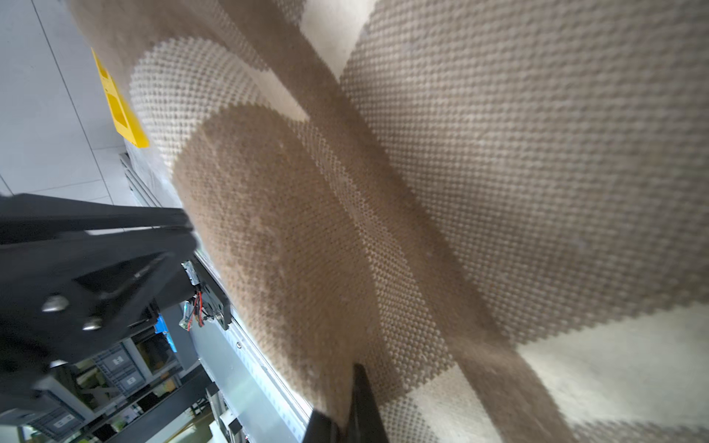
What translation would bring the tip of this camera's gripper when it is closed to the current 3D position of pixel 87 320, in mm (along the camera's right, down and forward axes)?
(-156, 1, 53)

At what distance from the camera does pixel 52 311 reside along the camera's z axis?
0.133 m

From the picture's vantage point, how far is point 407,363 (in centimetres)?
10.7

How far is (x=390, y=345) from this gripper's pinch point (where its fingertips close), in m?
0.022

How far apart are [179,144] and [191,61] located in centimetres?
2.5

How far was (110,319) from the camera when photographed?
0.511 ft

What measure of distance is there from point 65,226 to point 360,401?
0.190 metres

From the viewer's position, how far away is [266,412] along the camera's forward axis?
40.6cm

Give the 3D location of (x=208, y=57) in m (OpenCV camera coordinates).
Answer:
(-0.046, -0.053, 0.083)

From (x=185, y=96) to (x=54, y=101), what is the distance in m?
0.630

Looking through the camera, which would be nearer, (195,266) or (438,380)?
(438,380)

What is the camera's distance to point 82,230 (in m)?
0.149

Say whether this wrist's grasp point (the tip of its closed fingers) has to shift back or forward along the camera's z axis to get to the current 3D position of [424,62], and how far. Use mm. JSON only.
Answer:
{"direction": "back", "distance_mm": 22}

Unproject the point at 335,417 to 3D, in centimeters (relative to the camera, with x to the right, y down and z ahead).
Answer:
(-0.3, 5.1, 7.1)

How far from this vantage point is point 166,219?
0.549 ft

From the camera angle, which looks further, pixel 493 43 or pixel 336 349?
pixel 336 349

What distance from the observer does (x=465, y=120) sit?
2.82 inches

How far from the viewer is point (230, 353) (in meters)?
0.446

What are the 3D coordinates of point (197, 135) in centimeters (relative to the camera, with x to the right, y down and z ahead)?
(-4.8, -2.7, 7.9)

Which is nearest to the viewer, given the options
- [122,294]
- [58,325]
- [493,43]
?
[493,43]

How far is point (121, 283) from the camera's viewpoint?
0.164 metres

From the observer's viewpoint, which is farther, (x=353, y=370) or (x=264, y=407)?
(x=264, y=407)

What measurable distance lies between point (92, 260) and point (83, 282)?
0.084 ft

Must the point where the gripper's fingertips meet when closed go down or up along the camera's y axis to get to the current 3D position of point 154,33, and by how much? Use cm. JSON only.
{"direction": "up", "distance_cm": 11.0}

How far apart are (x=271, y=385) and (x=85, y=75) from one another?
0.613m

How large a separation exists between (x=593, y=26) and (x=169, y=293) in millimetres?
475

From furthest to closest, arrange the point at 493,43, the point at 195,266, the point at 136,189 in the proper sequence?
the point at 136,189, the point at 195,266, the point at 493,43
